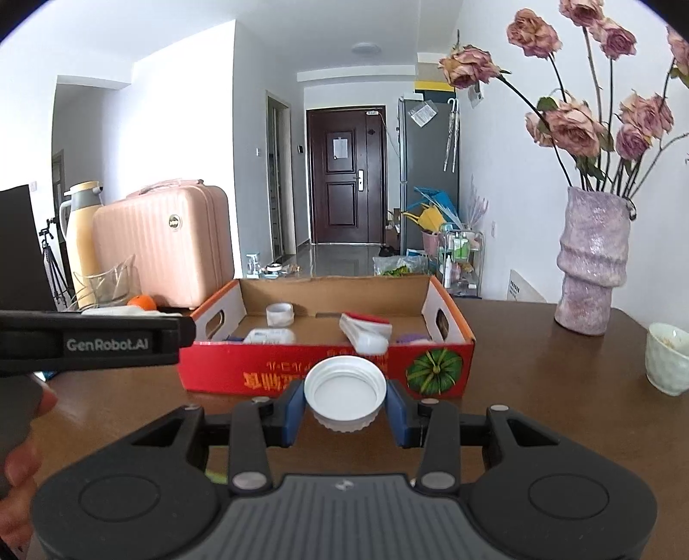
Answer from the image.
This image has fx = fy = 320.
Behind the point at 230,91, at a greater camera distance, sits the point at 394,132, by 6.1 ft.
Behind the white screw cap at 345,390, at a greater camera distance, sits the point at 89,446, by 0.3 ft.
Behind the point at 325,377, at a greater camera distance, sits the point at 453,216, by 6.6 ft.
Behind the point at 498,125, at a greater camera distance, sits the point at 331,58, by 5.9 ft.
